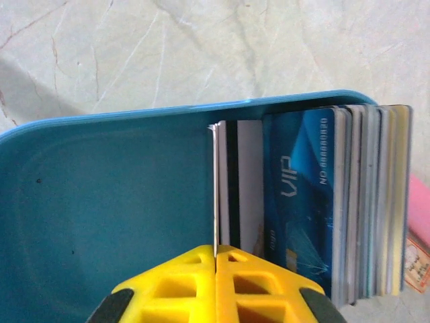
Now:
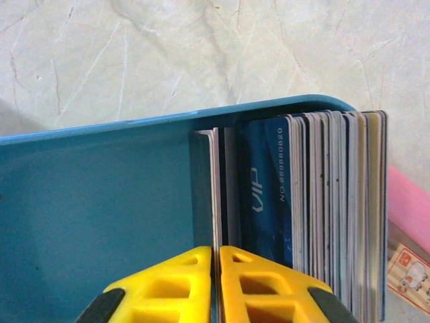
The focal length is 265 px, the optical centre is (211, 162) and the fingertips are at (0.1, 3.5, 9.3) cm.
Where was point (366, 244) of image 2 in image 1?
[390, 222]
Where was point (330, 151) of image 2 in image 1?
[367, 140]
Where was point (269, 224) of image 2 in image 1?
[303, 206]
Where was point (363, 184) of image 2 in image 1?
[391, 170]
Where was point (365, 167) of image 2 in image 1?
[393, 155]
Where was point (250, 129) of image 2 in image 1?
[284, 120]
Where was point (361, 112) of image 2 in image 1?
[390, 106]
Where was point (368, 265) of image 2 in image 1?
[391, 241]
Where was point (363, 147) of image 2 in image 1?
[392, 137]
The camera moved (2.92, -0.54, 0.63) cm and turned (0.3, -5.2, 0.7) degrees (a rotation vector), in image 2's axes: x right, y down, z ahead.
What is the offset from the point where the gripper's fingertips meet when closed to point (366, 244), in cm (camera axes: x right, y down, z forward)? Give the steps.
In image 1: (390, 222)
Lens distortion: small
Without the rotation = (390, 222) rotated by (-0.3, 5.2, -0.7) degrees = (428, 225)
Disparity in x = 428 - 366 = 62 px
Pixels from centre = 428 - 211 = 217 px
Depth = (focal length * move right - pixels from centre * move ahead) / disparity = (265 * 2.92 - 217 * 0.63) / 62 = (773.8 - 136.71) / 62 = 637.09 / 62 = 10.3 cm
Right of the camera = (x - centre x) * depth / focal length = (366 - 211) * 10.3 / 265 = 6.0 cm
Down from the camera = (y - centre y) * depth / focal length = (244 - 162) * 10.3 / 265 = 3.2 cm
Offset = (right, down, depth) - fingertips = (6.0, 3.2, 10.3) - (0.1, 3.5, 9.3) = (5.9, -0.3, 1.0) cm
If I closed now, would that point be between the fingertips? no
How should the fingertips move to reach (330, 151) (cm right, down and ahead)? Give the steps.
In image 1: (367, 140)
Lens distortion: small
Without the rotation = (367, 140) rotated by (-0.3, 5.2, -0.7) degrees = (401, 138)
Disparity in x = 401 - 330 = 71 px
Pixels from centre = 401 - 211 = 190 px
Depth = (focal length * move right - pixels from centre * move ahead) / disparity = (265 * 2.92 - 190 * 0.63) / 71 = (773.8 - 119.7) / 71 = 654.1 / 71 = 9.2 cm
Right of the camera = (x - centre x) * depth / focal length = (330 - 211) * 9.2 / 265 = 4.1 cm
Down from the camera = (y - centre y) * depth / focal length = (151 - 162) * 9.2 / 265 = -0.4 cm
Offset = (right, down, depth) - fingertips = (4.1, -0.4, 9.2) - (0.1, 3.5, 9.3) = (4.0, -3.9, -0.1) cm
If I closed now, would that point be between the fingertips? no
